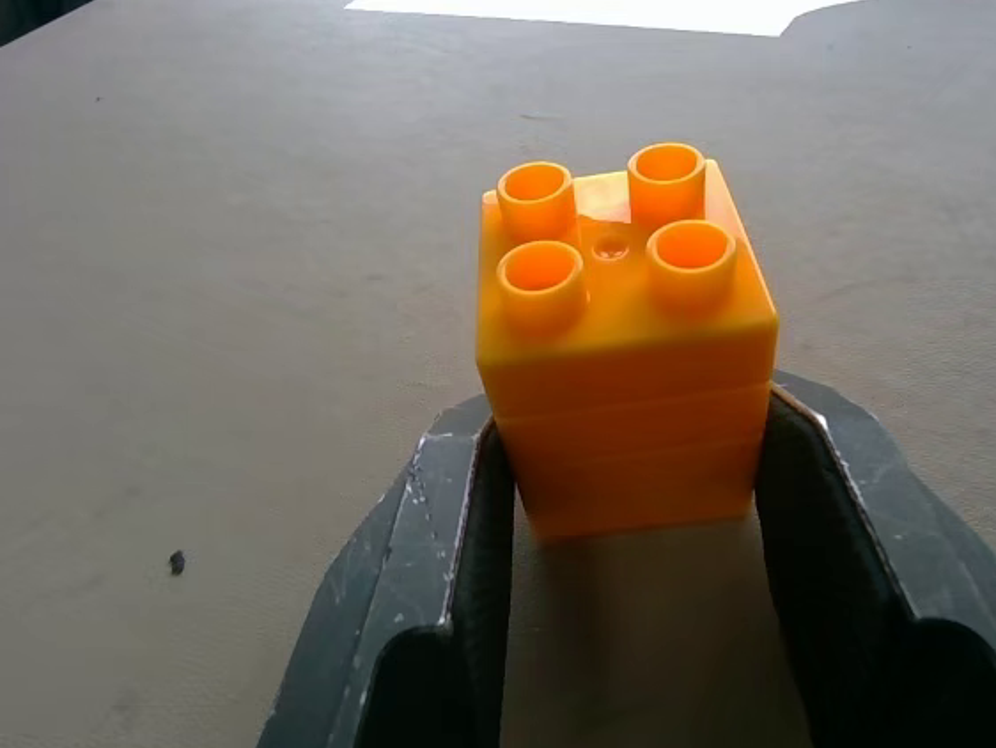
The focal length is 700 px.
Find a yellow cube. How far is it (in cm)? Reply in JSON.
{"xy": [624, 357], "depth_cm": 7.6}
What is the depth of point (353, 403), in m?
0.124
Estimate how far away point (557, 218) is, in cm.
8.8
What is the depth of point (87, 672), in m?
0.095
